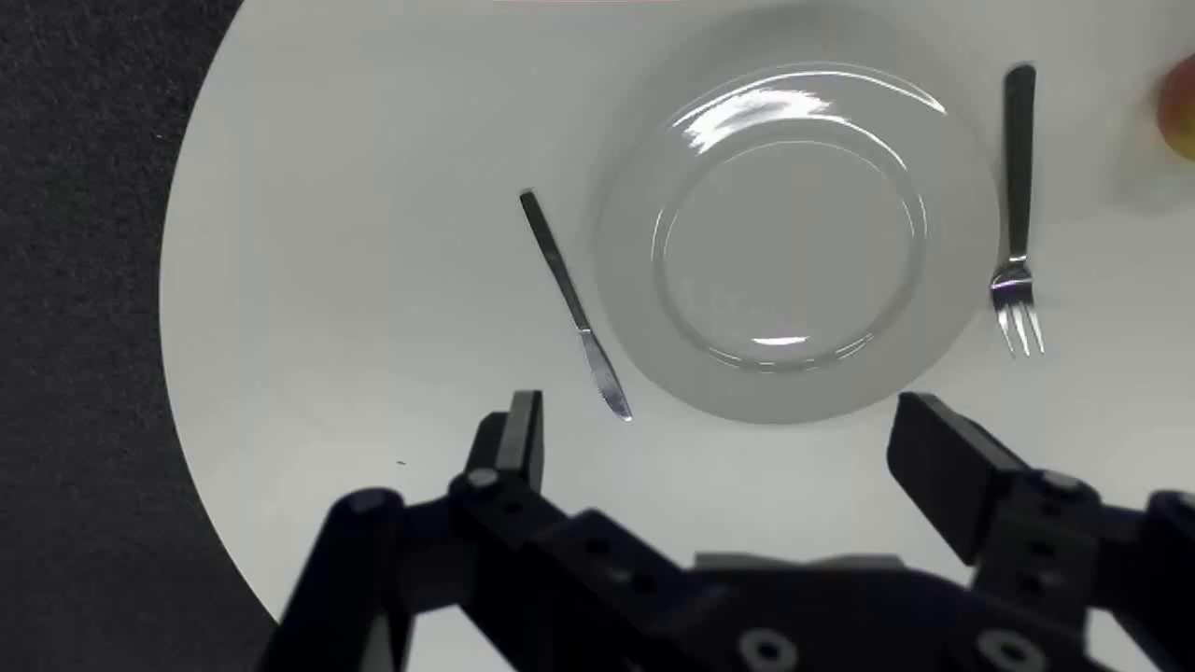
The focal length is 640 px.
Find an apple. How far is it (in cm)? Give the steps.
Location: (1181, 106)
Edges: (1174, 65), (1174, 151)
Apparent size = 151 − 65 = 86 px
Real size ≈ 4.7 cm
Distance from the camera = focal length × real size ÷ apparent size = 640 × 4.7 ÷ 86 = 35.0 cm
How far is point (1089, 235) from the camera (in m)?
0.41
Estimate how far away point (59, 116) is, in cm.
122.1
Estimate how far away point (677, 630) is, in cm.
7.3
